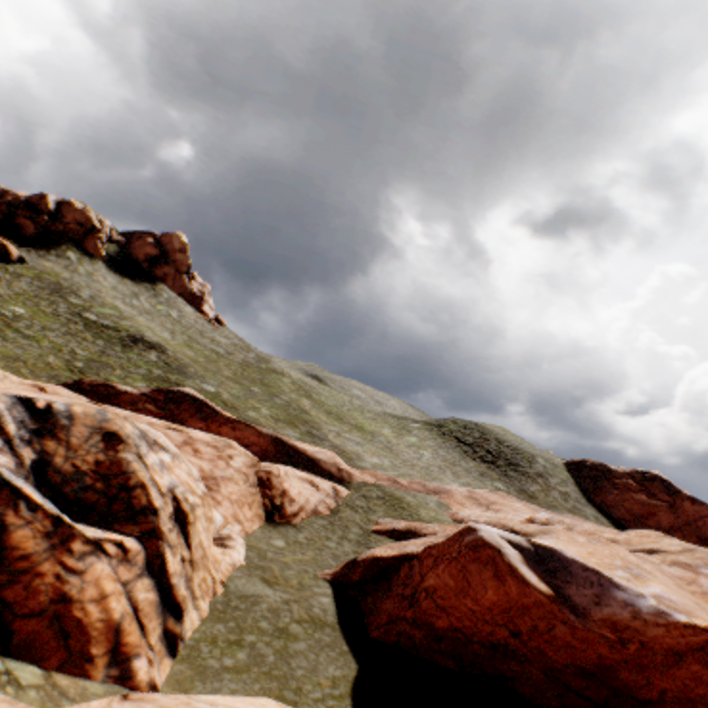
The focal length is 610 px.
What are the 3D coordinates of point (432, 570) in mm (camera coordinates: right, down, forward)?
(2907, 8002, 21445)

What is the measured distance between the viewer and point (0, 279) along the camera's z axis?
53.5 meters

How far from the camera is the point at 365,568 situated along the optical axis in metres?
25.1

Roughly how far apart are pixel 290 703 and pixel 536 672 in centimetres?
887

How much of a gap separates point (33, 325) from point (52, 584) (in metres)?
36.1

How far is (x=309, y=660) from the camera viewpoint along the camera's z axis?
19.6 metres

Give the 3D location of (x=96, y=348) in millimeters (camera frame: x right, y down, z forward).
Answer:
(-18622, 21, 48080)

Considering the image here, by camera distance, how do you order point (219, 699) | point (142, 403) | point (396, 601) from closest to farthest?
point (219, 699)
point (396, 601)
point (142, 403)

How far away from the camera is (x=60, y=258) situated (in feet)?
209

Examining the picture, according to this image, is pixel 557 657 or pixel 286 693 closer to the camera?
pixel 286 693

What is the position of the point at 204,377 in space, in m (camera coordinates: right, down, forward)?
(-11.85, 2.28, 51.64)

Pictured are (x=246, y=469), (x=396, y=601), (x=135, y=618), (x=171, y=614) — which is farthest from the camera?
(x=246, y=469)

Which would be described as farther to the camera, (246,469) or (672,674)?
(246,469)

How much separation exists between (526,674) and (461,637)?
264 centimetres

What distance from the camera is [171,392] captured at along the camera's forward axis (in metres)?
38.3

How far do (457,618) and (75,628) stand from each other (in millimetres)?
12236

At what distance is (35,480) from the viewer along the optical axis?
17829 mm

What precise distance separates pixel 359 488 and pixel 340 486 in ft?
4.11

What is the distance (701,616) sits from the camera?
1848 centimetres

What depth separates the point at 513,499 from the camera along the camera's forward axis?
4709 centimetres

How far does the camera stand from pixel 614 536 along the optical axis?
30.9 meters

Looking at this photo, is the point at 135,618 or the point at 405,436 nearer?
the point at 135,618

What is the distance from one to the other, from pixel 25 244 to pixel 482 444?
4842cm
